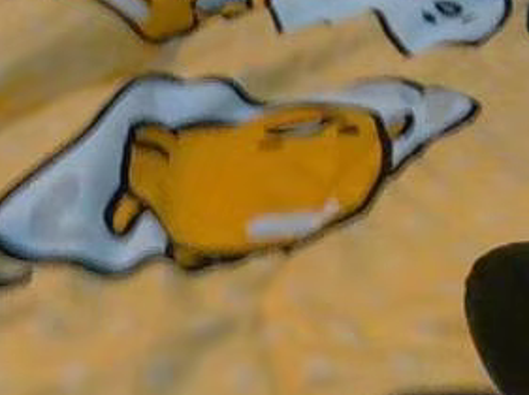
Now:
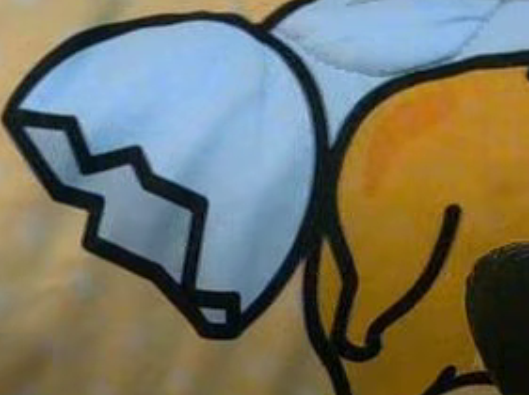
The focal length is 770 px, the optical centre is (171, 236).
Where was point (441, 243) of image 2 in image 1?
out of view
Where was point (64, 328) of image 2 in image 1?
out of view
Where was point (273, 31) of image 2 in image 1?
out of view
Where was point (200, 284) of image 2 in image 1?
out of view
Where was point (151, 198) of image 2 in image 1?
out of view
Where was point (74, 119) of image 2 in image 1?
out of view
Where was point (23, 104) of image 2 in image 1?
out of view
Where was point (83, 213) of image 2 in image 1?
out of view
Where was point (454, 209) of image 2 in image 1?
out of view
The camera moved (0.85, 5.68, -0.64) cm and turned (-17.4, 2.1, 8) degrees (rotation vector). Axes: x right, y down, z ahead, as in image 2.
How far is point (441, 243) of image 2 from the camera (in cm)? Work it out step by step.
In image 1: out of view, so can't triangulate
Estimated depth ≈ 24.0 cm
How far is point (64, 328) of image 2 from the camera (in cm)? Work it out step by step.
In image 1: out of view, so can't triangulate
Estimated depth ≈ 25.6 cm
